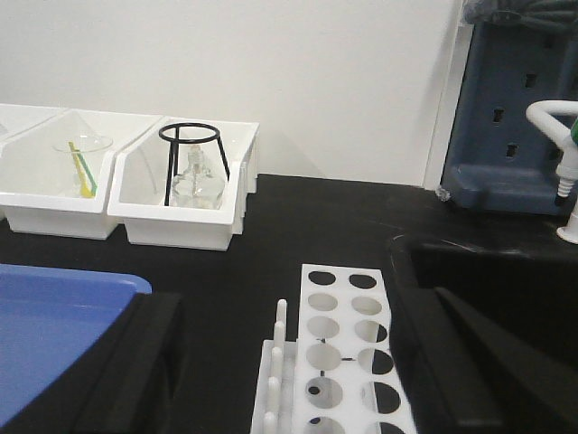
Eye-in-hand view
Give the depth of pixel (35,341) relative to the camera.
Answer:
42.5 centimetres.
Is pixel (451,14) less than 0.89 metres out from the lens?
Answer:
Yes.
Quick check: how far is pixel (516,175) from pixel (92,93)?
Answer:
73.3 centimetres.
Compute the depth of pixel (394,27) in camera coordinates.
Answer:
69.8 centimetres.
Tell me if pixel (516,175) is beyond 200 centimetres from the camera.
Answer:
No.
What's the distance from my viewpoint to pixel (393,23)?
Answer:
69.6 centimetres.
